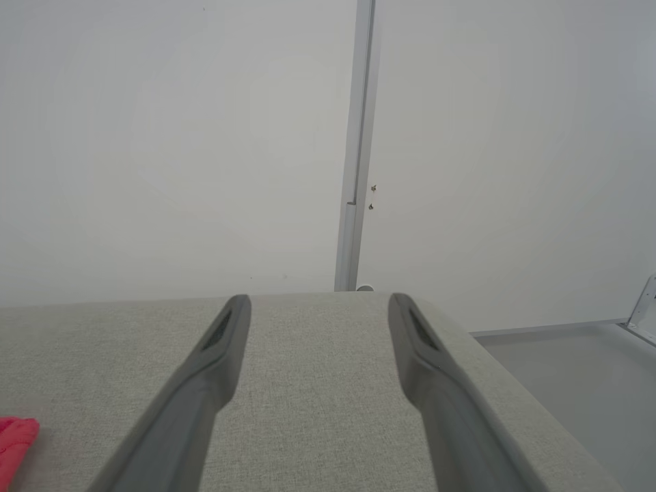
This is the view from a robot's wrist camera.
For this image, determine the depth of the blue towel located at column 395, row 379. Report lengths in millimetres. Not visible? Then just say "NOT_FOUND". NOT_FOUND
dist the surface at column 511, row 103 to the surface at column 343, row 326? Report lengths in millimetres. 645
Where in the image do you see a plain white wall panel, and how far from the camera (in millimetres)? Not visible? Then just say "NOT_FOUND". column 114, row 137, 499 millimetres
